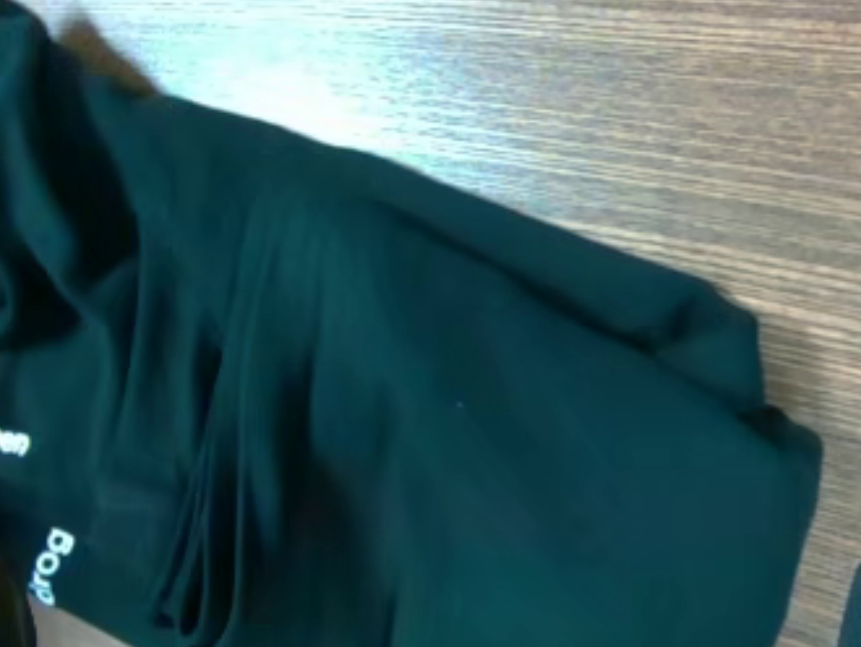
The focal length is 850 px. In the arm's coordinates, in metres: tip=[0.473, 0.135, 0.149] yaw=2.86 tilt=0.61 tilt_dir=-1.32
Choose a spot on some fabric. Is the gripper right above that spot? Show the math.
Fabric: pixel (356, 436)
Where the gripper would land: (634, 463)
Offset right in the picture ≈ -0.085 m
Offset up in the picture ≈ 0.003 m
Picture right, in the arm's axes = (cos(yaw), sin(yaw)) = (cos(2.86), sin(2.86)) = (-0.961, 0.278)
Picture up, in the arm's axes = (-sin(yaw), cos(yaw)) = (-0.278, -0.961)
Move = offset right × picture right + offset up × picture up = -0.085 × (-0.961, 0.278) + 0.003 × (-0.278, -0.961) = (0.081, -0.027) m
New position = tip + move = (0.473, 0.135) + (0.081, -0.027) = (0.554, 0.108) m
Length of the move = √(0.081² + (-0.027)²) = 0.085 m
Lined up (within 0.02 m)? 0.085 ≥ 0.02, so no
